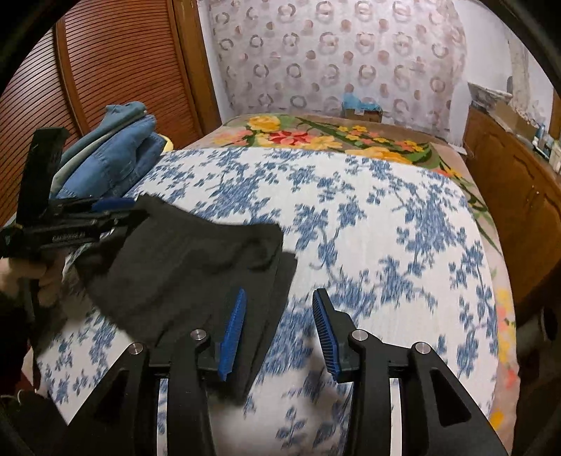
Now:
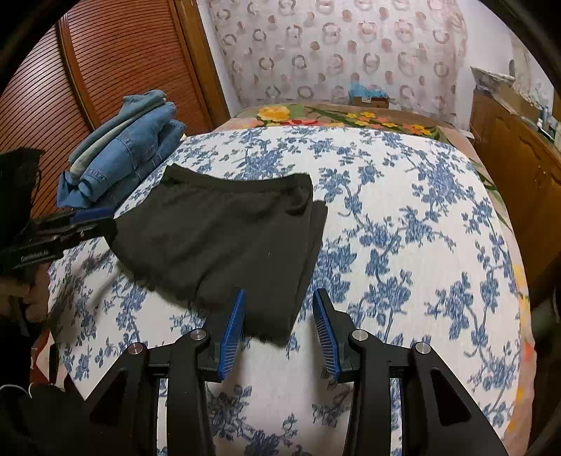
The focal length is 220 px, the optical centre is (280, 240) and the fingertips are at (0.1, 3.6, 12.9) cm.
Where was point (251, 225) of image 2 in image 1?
[214, 276]
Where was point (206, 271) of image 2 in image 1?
[166, 325]
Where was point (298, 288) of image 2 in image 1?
[256, 353]
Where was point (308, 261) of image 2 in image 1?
[269, 322]
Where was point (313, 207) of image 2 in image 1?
[281, 259]
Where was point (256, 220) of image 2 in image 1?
[218, 272]
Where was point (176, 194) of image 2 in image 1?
[144, 230]
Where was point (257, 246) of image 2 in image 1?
[217, 304]
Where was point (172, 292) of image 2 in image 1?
[137, 338]
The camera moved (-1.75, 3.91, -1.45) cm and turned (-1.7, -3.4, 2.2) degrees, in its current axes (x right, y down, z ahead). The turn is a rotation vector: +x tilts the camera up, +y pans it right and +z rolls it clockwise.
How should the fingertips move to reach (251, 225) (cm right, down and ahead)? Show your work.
In image 1: (214, 276)
Lens distortion: small
Without the rotation = (214, 276) rotated by (1.7, 3.4, -2.2) degrees = (230, 271)
Parallax in y = 271 - 225 = 46 px
Pixels from centre = 271 - 240 = 31 px
Depth = (focal length * move down - pixels from centre * move ahead) / parallax = (220 * 3.91 - 31 * (-1.45)) / 46 = (860.2 - (-44.95)) / 46 = 905.15 / 46 = 19.7 cm
Right of the camera = (x - centre x) * depth / focal length = (251 - 280) * 19.7 / 220 = -2.6 cm
Down from the camera = (y - centre y) * depth / focal length = (225 - 240) * 19.7 / 220 = -1.3 cm
Offset = (right, down, depth) - fingertips = (-2.6, -1.3, 19.7) - (0.1, 3.6, 12.9) = (-2.7, -4.9, 6.8) cm
Between the fingers? no
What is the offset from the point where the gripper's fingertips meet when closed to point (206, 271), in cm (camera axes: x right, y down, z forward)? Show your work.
In image 1: (166, 325)
Lens distortion: too large to triangulate
Estimated depth: about 16.0 cm
Right of the camera: about -5.6 cm
Down from the camera: about 2.4 cm
Offset = (right, down, depth) - fingertips = (-5.6, 2.4, 16.0) - (0.1, 3.6, 12.9) = (-5.7, -1.2, 3.1) cm
Between the fingers? no
